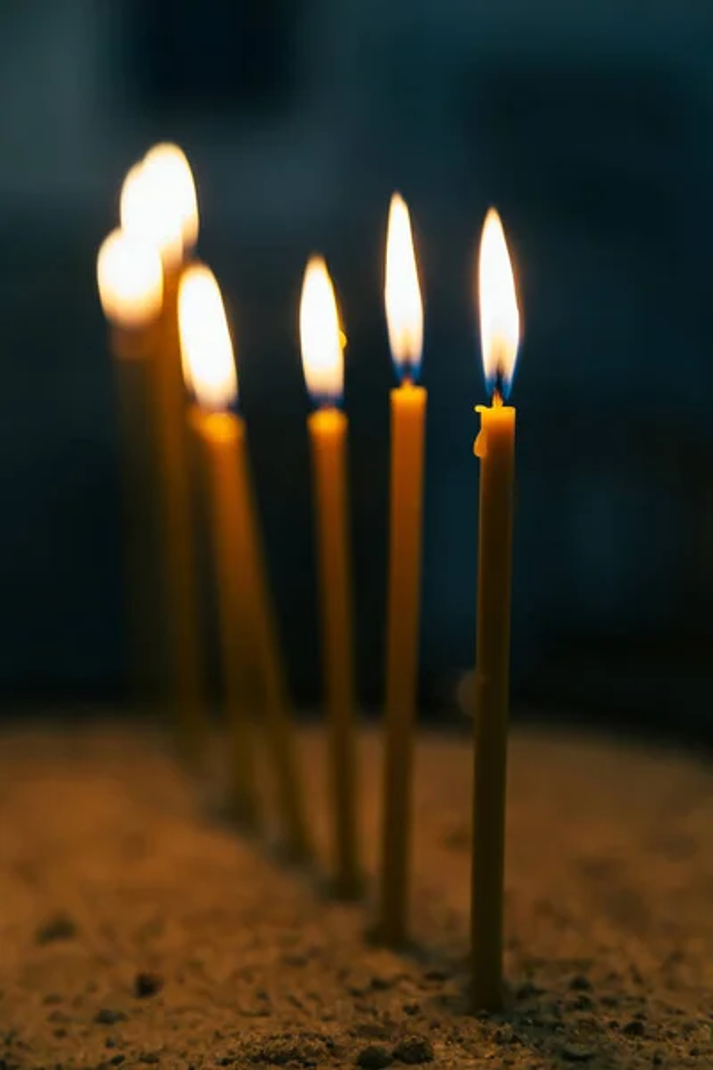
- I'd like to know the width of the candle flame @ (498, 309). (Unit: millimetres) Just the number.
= 7
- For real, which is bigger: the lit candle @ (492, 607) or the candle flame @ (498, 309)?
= lit candle
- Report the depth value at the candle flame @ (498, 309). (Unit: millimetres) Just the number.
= 351
